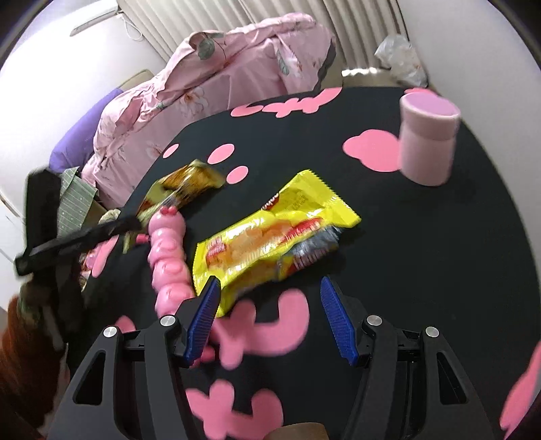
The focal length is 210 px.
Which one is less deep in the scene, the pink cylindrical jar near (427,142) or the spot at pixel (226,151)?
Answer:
Looks like the pink cylindrical jar near (427,142).
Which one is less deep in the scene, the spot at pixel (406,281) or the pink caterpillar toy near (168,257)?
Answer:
Looks like the spot at pixel (406,281).
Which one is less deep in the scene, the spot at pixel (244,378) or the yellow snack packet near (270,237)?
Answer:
Looks like the spot at pixel (244,378).
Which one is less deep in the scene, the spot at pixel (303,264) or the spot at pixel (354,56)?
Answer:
Looks like the spot at pixel (303,264).
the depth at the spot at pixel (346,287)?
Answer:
The depth is 4.8 inches.
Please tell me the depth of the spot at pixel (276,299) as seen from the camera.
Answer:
Maybe 5.2 inches.
